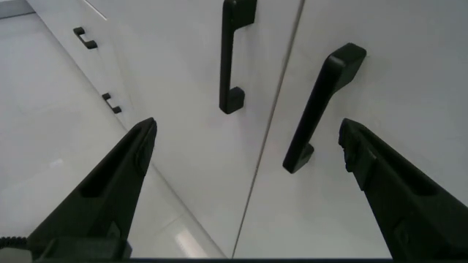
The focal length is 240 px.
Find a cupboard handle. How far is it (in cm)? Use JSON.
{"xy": [90, 44], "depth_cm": 58.2}
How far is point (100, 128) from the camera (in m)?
0.94
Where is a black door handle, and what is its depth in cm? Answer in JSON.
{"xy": [344, 61], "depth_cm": 10.7}
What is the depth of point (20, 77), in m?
1.10
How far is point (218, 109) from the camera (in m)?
0.25
